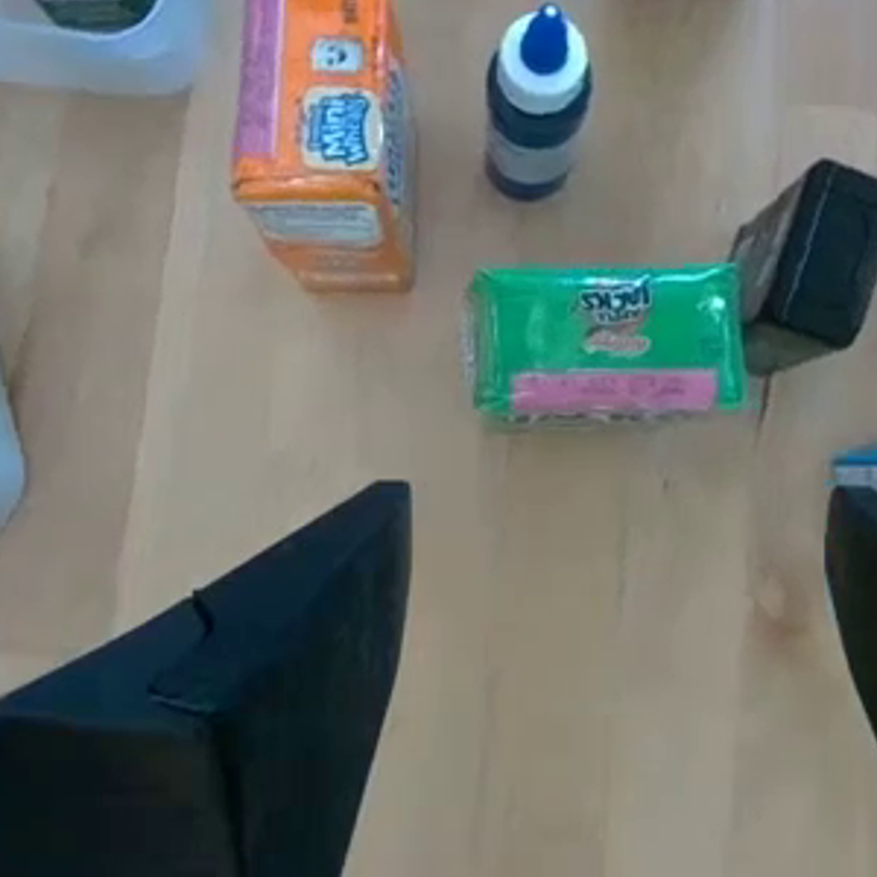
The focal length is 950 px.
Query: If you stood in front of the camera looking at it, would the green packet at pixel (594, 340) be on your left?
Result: Yes
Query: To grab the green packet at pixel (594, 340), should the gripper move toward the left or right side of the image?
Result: Right
